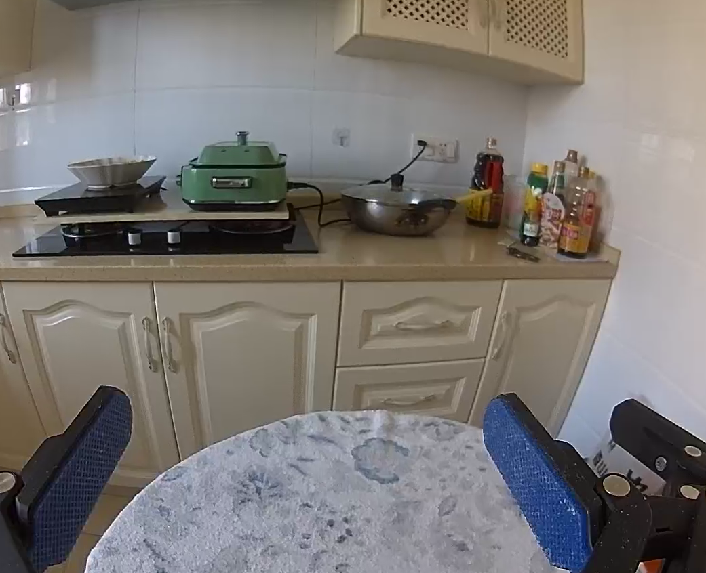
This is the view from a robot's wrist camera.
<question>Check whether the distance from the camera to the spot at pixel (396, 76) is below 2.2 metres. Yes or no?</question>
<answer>Yes</answer>
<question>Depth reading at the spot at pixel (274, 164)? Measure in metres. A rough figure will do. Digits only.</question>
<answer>0.90</answer>
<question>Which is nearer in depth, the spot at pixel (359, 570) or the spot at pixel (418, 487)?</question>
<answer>spot at pixel (359, 570)</answer>
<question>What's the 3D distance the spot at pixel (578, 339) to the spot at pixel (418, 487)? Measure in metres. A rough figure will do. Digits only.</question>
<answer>0.91</answer>
